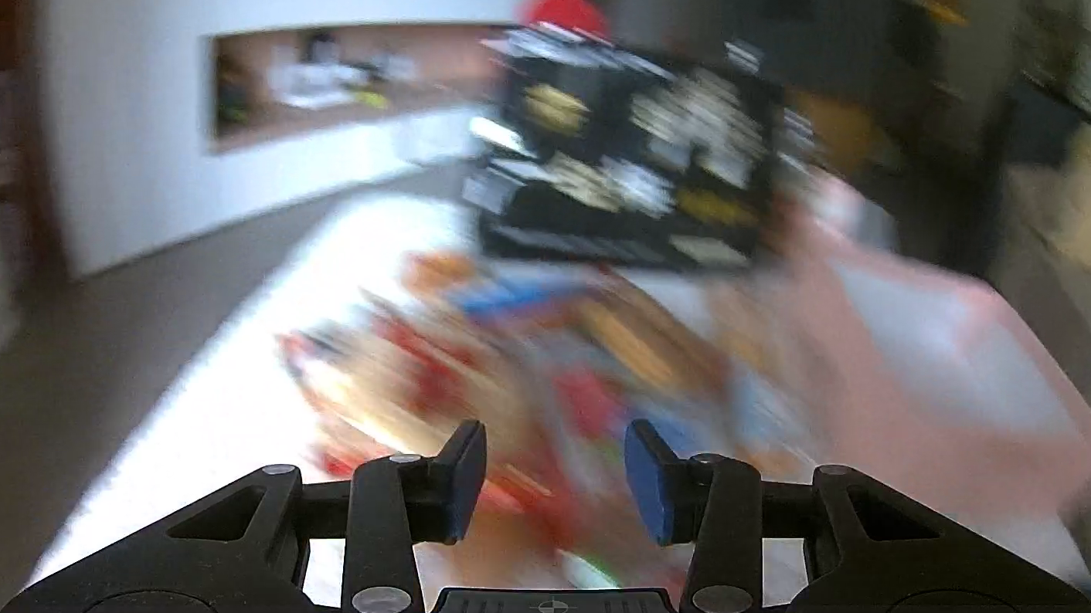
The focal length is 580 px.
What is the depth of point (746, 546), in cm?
7.1
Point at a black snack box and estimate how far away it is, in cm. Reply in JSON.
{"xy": [616, 158], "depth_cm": 40.0}
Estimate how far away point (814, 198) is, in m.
0.694
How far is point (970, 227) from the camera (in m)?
1.824
